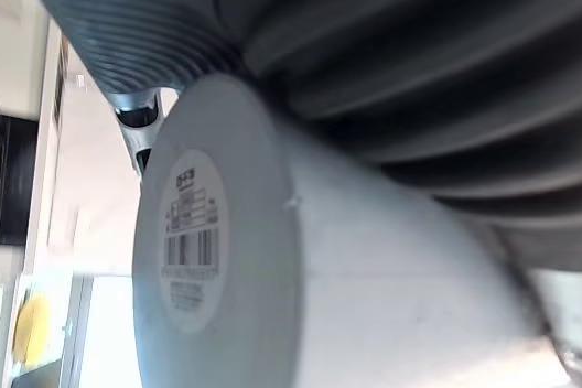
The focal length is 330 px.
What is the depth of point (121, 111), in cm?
11.6
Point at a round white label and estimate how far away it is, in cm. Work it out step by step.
Location: (192, 243)
Edges: (193, 150), (193, 332)
Span in pixels = 332 − 150 = 182 px
Physical span ≈ 4.4 cm
Depth = focal length × physical span / span in pixels = 330 × 4.4 / 182 = 8.0 cm
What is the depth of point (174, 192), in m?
0.091
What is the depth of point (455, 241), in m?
0.066
